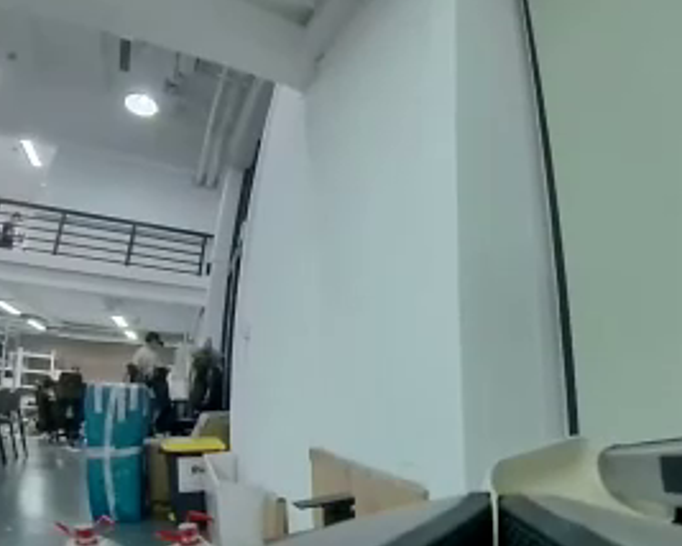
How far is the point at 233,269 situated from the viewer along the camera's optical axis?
6.026m

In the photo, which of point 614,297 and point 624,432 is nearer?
point 624,432

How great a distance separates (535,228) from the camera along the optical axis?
0.662 m

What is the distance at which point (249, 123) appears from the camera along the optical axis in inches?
230.55

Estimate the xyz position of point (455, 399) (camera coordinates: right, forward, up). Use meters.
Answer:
(0.154, 0.510, -0.180)

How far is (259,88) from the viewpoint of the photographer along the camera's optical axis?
17.117 ft

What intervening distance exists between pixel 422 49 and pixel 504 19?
0.229 meters

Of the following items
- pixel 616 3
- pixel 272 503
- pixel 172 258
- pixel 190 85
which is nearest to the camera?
pixel 616 3

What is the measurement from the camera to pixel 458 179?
0.607 meters

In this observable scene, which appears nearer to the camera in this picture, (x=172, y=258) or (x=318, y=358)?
(x=318, y=358)

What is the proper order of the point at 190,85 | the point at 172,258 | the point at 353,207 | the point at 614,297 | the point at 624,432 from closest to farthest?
the point at 624,432 < the point at 614,297 < the point at 353,207 < the point at 190,85 < the point at 172,258

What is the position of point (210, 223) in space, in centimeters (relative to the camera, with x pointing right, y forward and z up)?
(-219.6, 684.2, 83.1)

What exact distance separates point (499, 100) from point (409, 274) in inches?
15.87

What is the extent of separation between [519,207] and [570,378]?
33.4 cm

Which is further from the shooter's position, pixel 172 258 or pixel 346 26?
pixel 172 258

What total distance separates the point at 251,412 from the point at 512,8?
202.5cm

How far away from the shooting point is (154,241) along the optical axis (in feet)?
21.334

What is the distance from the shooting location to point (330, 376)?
106.0 cm

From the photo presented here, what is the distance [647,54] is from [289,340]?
1.380 meters

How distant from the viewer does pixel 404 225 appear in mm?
818

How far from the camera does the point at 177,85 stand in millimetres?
5629

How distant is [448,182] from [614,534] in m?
0.612

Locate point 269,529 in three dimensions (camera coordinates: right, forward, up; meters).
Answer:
(-0.343, 1.399, -0.978)
